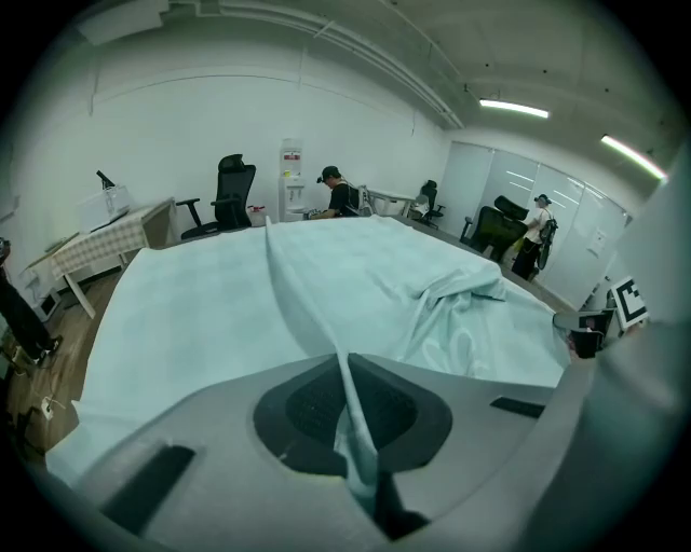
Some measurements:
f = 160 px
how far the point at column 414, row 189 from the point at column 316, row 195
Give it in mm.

About 2514 millimeters apart.

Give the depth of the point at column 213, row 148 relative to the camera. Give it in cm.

Roughly 122.6 centimeters.

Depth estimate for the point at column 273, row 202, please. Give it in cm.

197.9 centimeters or so.

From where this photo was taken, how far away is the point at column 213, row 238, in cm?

Somewhere near 38.7 centimeters.

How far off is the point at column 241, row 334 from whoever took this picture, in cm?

17.3 centimeters from the camera.

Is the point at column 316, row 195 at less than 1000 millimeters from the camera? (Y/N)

N.

